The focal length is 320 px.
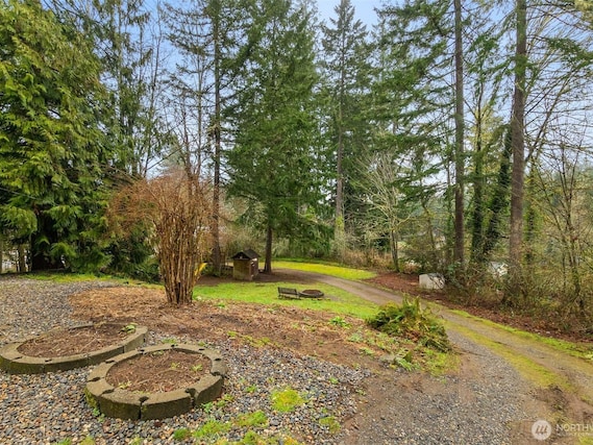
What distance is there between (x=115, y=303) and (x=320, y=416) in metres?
4.50

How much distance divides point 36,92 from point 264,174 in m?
7.67

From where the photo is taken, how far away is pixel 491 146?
31.8 feet

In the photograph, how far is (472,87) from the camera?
383 inches

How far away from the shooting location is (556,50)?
7390mm

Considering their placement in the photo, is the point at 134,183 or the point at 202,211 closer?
the point at 202,211

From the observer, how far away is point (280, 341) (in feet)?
14.5

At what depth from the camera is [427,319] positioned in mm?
5508

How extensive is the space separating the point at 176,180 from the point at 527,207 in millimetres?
9066

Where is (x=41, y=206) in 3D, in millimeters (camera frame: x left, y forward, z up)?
(7262, 8908, 445)

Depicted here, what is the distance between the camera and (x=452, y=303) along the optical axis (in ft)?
30.6

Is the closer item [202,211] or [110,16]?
[202,211]

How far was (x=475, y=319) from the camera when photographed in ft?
24.9

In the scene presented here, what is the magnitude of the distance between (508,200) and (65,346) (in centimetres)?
1257

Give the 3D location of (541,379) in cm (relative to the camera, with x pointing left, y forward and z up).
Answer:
(-324, 420, -208)

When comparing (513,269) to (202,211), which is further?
(513,269)

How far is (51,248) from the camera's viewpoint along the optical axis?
363 inches

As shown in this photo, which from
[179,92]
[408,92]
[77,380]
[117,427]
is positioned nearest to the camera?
[117,427]

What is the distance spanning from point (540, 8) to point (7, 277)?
1503 centimetres

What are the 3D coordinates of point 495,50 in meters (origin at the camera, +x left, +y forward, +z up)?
(-5.15, 8.20, 4.45)

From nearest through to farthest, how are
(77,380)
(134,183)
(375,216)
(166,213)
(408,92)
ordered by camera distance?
(77,380) → (166,213) → (134,183) → (408,92) → (375,216)

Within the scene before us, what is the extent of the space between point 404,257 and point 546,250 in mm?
8371

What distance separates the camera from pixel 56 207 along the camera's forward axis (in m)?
8.52
